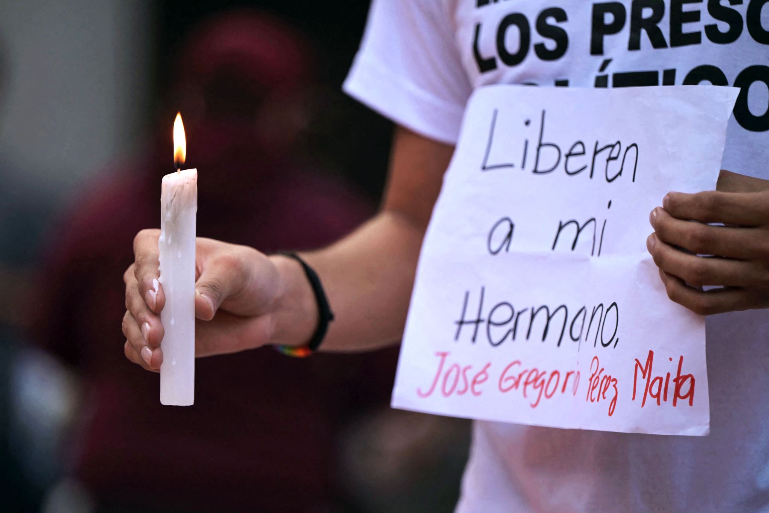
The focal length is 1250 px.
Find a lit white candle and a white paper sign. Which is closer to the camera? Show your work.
Lit white candle: at (178, 275), depth ≈ 71.1 cm
White paper sign: at (561, 263), depth ≈ 85.3 cm
Depths: 71.1 < 85.3
Closer: lit white candle
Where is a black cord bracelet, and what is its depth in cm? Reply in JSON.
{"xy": [321, 311], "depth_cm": 92.9}
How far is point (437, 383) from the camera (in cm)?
87.4
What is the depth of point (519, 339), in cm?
85.8
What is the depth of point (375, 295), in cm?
98.7
